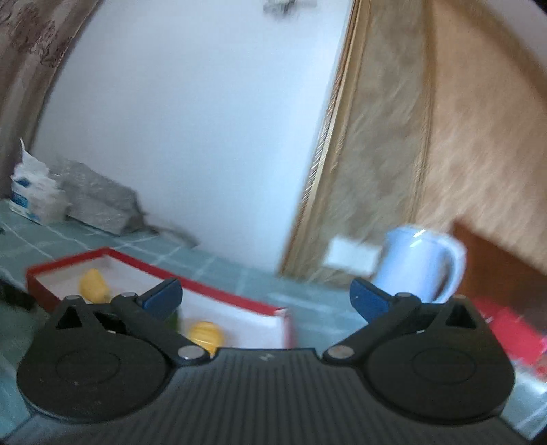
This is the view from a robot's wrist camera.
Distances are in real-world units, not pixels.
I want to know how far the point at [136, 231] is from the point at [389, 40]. 1131 millimeters
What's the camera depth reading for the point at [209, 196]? 842 millimeters
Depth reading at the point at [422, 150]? 768 millimeters
